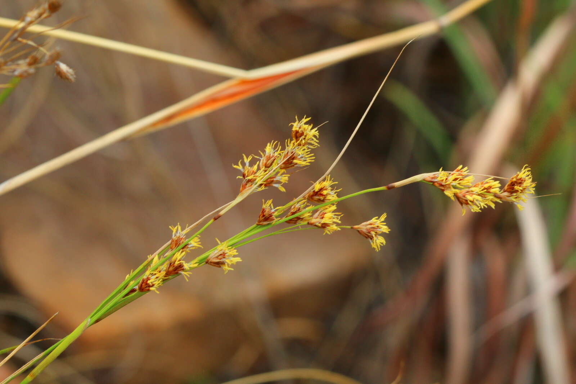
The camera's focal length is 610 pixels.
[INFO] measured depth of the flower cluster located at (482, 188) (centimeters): 11.0
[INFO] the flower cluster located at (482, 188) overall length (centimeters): 2.0
